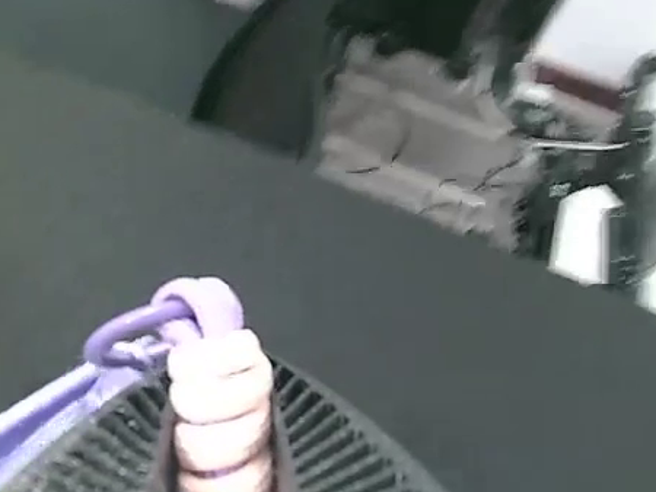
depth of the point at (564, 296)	17 inches
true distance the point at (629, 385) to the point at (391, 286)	6 inches
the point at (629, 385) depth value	16 inches
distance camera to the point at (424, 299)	16 inches
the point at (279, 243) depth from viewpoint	16 inches
